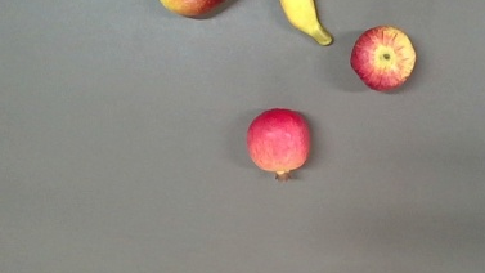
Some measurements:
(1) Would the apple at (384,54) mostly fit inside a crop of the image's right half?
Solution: yes
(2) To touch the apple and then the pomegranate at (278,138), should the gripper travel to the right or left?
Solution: left
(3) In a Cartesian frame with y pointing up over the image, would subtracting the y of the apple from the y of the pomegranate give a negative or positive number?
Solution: negative
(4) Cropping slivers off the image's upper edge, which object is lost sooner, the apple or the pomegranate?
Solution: the apple
